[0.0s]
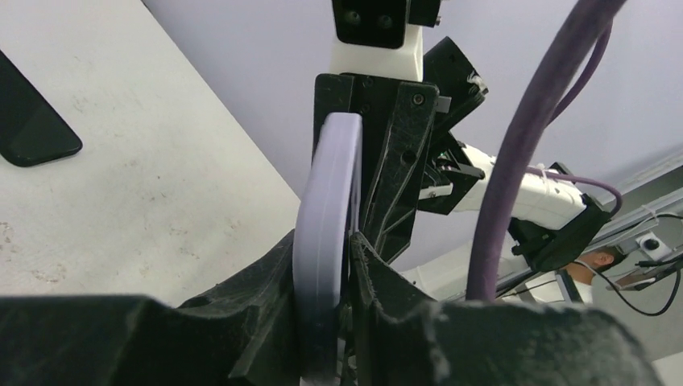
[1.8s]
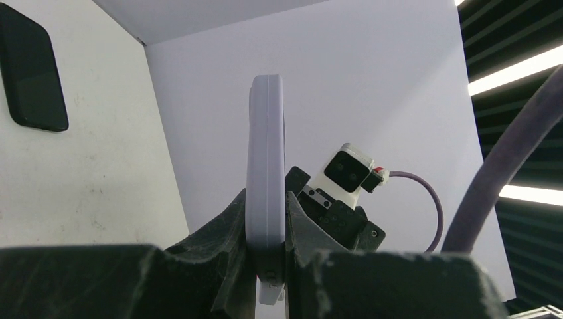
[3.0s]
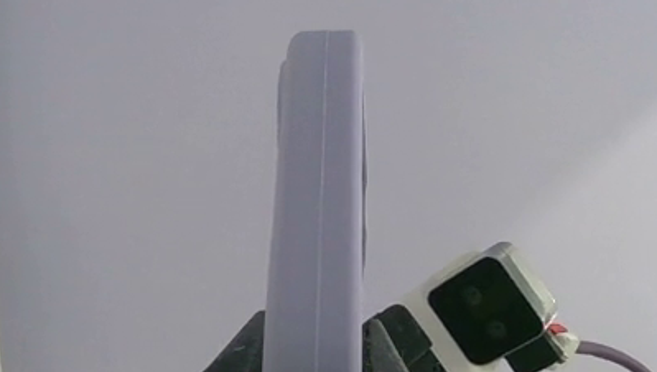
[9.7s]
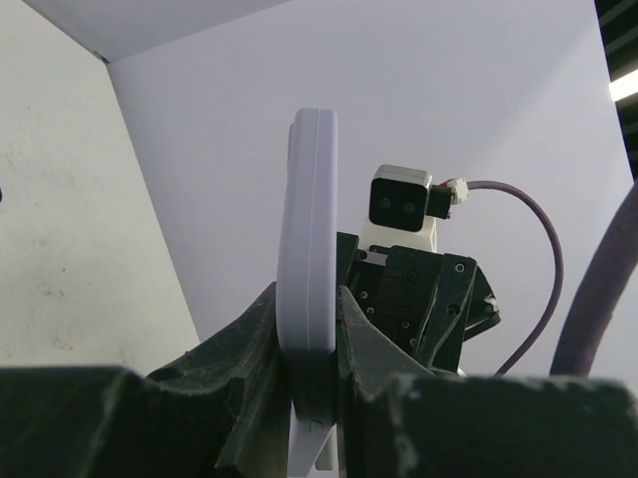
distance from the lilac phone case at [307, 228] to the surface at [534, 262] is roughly 85.6 cm
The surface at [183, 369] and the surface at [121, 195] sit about 65.7 cm from each other.
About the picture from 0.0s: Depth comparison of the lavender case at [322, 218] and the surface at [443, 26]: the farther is the surface at [443, 26].
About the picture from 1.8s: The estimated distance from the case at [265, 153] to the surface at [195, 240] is 3.7 cm.
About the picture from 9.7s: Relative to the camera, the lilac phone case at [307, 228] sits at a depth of 9.7 cm.
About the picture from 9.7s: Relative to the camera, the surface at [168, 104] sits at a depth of 83.6 cm.
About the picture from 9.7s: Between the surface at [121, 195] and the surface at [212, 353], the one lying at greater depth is the surface at [121, 195].
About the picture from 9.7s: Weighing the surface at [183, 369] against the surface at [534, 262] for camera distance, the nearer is the surface at [183, 369].
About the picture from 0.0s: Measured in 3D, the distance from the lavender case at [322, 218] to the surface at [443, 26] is 71.6 cm.
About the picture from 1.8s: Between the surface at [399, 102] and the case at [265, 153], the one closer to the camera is the case at [265, 153].
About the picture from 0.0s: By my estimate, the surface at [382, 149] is 19.6 cm from the camera.
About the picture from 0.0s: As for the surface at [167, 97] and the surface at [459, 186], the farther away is the surface at [167, 97].
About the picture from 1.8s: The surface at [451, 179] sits 84.3 cm from the camera.
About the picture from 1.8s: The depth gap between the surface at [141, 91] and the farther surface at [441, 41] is 15.0 cm.
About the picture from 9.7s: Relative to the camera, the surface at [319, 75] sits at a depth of 83.1 cm.
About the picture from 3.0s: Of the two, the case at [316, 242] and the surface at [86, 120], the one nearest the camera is the case at [316, 242].
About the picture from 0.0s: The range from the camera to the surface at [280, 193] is 74.5 cm.
